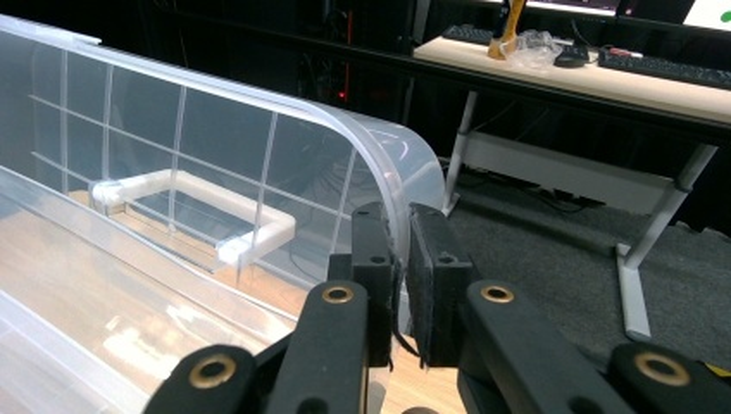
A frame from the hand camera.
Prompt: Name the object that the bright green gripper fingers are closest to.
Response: The gripper fingers are black, not green, and they are at the edge of a clear plastic container.

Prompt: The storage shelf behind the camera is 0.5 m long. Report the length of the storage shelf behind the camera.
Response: The storage shelf behind the camera is 0.5 m long.

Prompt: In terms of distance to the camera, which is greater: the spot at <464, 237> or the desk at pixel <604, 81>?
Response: the spot at <464, 237>

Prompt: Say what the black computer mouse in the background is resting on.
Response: The black mouse is resting on the light wooden desk, next to a keyboard.

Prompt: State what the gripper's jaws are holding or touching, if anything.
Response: The jaws are positioned around the rim of the clear plastic container and appear to be gripping it.

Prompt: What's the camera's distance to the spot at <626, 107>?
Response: approximately 0.752 m

